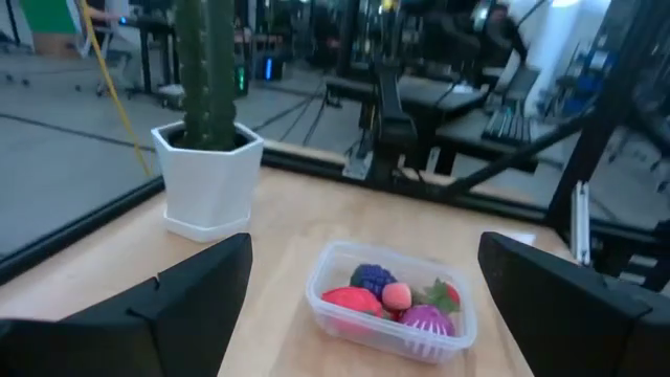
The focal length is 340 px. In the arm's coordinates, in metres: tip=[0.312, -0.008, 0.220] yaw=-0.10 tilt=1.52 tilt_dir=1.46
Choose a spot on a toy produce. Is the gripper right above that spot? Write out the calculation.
Toy produce: at (389, 298)
Spot straight below the gripper: below the image
Error right in the image ~ 0.074 m
Error up in the image ~ 0.195 m
Image right, in the arm's axes = (cos(yaw), sin(yaw)) = (cos(-0.10), sin(-0.10)) = (0.995, -0.100)
Image up, in the arm's axes = (-sin(yaw), cos(yaw)) = (0.100, 0.995)
Move = error right * image right + error up * image up = 0.074 * (0.995, -0.100) + 0.195 * (0.100, 0.995) = (0.093, 0.187) m
Goal = tip + move = (0.312, -0.008) + (0.093, 0.187) = (0.405, 0.179) m
Length of the move = sqrt(0.093**2 + 0.187**2) = 0.209 m
Lined up (within 0.02 m)? 0.209 >= 0.02, so no
